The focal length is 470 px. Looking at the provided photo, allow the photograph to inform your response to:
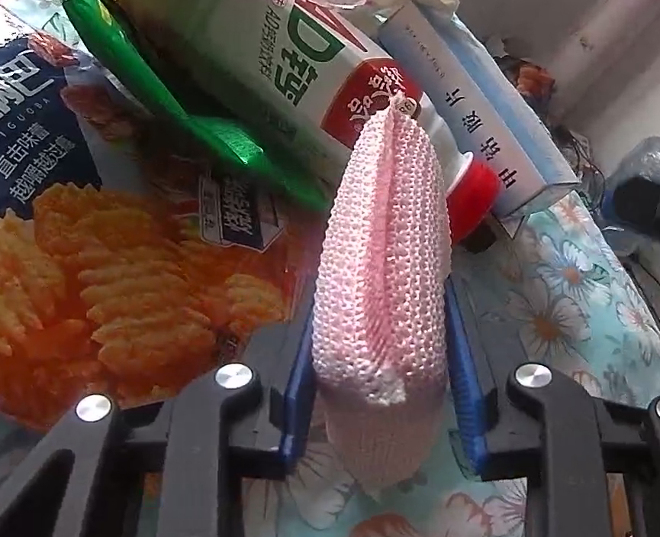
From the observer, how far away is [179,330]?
122 millimetres

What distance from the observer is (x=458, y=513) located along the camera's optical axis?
0.534ft

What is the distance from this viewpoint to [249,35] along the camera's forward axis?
0.541ft

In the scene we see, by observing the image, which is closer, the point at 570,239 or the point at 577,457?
the point at 577,457

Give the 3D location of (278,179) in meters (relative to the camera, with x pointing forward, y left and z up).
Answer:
(0.168, 0.019, 0.032)

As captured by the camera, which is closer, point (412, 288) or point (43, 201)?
point (412, 288)

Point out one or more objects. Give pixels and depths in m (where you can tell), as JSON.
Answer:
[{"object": "blue-and-white carton", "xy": [490, 115], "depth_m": 0.205}, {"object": "green foil wrapper", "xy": [170, 101], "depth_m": 0.110}, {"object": "pink foam net sleeve", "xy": [378, 253]}, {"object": "white plastic bottle", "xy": [300, 69], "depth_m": 0.166}]

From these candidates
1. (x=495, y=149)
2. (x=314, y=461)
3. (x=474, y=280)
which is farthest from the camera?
(x=474, y=280)

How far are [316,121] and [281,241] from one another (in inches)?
1.88

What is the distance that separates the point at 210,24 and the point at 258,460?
0.533ft

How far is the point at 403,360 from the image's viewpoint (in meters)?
0.080

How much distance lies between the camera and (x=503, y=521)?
0.167 m

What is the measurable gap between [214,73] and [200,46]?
0.013 meters

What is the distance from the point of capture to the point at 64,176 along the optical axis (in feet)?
0.394

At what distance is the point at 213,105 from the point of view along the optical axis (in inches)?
6.84

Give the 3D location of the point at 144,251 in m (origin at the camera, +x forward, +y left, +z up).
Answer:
(0.127, 0.053, 0.003)

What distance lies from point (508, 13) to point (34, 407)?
1.781m

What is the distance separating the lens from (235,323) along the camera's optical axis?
0.442 feet
